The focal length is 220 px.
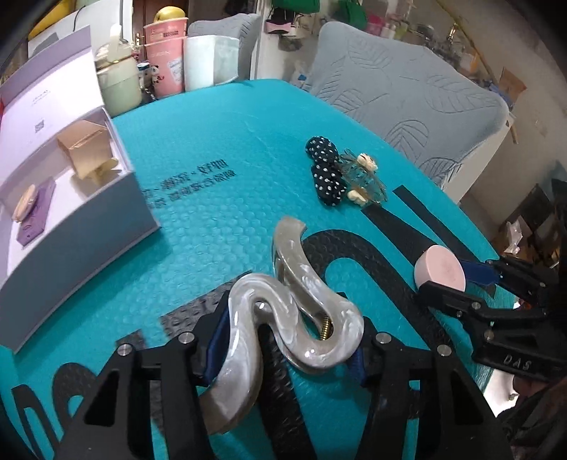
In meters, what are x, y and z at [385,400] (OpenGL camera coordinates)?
(0.031, -0.048, -0.046)

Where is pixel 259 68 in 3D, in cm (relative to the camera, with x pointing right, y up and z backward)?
(-20.5, 152.3, -148.6)

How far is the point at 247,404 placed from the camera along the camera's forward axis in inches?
2.56

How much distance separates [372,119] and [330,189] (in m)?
0.284

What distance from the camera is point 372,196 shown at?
0.183 meters

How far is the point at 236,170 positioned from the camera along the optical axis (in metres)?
0.200

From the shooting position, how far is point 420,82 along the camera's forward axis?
258 mm

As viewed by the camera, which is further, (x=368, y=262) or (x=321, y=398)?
(x=368, y=262)

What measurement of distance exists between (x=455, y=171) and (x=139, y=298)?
0.423 m

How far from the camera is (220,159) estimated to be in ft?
0.679

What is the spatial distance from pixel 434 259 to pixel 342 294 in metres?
0.080

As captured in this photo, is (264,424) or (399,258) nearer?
(264,424)

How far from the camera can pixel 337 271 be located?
15.2 cm

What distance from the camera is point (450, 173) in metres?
0.259

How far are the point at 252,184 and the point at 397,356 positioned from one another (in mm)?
171

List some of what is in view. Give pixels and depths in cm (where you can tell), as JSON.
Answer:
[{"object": "gold carton", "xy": [85, 152]}, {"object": "clear decorated clip", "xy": [365, 180]}, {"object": "compact", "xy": [441, 269], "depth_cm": 13.5}, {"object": "open lilac box", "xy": [88, 240]}, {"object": "polka-dot hair tie", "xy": [327, 175]}]

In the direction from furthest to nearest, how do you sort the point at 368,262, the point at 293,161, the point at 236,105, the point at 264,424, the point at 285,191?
1. the point at 236,105
2. the point at 293,161
3. the point at 285,191
4. the point at 368,262
5. the point at 264,424

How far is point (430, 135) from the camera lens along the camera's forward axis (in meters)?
0.268
